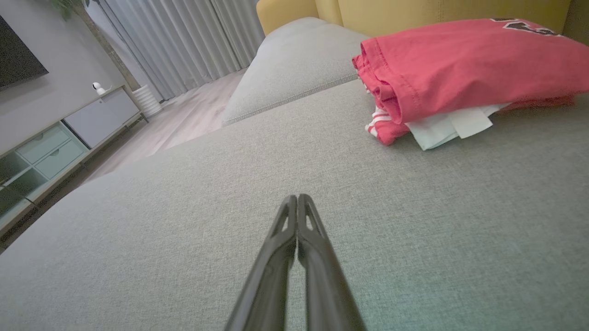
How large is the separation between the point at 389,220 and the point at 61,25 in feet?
12.887

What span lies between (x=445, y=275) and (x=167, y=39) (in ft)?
14.171

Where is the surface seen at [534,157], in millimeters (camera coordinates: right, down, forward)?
(189, -20, 169)

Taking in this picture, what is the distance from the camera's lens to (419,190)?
0.598 feet

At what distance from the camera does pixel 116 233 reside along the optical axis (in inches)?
11.16

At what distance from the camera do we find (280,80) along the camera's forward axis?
658mm

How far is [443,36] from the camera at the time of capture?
0.769 feet

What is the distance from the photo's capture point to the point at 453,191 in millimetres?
173

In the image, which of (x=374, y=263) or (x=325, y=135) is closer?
(x=374, y=263)

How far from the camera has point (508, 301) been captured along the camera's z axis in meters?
0.120

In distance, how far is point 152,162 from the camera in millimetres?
429

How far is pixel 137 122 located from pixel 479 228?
3.745m

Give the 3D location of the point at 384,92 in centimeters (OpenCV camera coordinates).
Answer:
(8.1, -8.3, 20.4)

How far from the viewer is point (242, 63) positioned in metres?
3.518

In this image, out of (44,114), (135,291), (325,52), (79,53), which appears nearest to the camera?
(135,291)

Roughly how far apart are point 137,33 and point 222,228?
4.363 m

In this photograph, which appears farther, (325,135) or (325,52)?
(325,52)

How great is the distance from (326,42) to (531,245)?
901 mm

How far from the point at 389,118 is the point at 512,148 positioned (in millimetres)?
105

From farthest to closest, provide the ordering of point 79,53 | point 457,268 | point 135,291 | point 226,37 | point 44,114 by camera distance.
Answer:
point 226,37 → point 79,53 → point 44,114 → point 135,291 → point 457,268

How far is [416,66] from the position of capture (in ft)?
0.728

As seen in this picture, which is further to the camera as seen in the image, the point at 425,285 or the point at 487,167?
the point at 487,167

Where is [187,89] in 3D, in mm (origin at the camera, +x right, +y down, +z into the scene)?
(-1795, -1580, 3756)
